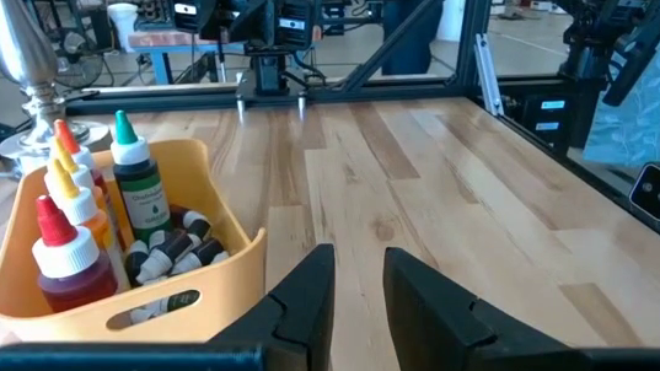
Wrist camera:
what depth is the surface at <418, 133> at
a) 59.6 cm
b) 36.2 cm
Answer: a)
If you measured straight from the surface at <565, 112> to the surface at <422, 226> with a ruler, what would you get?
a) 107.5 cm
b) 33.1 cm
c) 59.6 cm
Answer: c)
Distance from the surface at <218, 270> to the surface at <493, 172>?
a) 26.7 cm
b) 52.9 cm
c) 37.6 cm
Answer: c)
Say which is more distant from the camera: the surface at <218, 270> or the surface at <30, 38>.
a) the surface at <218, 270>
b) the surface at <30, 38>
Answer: b)
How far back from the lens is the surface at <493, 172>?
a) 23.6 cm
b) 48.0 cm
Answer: b)
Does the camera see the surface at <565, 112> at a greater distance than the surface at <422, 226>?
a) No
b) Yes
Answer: b)
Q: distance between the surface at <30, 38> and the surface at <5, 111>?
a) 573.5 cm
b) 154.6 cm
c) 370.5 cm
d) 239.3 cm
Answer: c)
